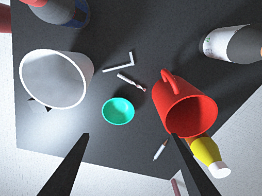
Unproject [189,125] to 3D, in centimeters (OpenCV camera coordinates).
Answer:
(12.1, 5.7, 23.6)

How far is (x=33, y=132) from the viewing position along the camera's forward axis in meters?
0.340

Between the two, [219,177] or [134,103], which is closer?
[219,177]

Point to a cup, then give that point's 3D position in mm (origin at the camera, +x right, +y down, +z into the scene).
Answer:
(56, 77), at (-147, -41, 227)

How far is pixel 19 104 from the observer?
296 mm

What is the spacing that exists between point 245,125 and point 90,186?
2.120 m

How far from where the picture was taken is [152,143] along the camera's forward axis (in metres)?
0.375

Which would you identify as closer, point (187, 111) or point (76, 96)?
point (76, 96)

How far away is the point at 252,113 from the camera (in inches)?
46.21

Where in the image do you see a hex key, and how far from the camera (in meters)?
(121, 65), 0.254 meters

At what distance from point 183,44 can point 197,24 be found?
1.65 inches

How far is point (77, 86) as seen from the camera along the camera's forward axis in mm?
247

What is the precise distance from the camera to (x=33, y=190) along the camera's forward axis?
1.683 m

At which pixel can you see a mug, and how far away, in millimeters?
(185,111), 270 millimeters

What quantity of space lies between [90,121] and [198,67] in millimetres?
310

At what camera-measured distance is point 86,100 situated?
0.298m

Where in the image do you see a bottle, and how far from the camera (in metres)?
(61,11), 0.139 metres

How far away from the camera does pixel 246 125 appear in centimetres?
124.1

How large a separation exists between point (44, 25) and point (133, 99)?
23.6 cm

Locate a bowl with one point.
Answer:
[118,111]

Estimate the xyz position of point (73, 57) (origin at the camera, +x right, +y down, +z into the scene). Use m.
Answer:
(-0.085, -0.061, 0.172)

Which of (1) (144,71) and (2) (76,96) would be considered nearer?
(2) (76,96)
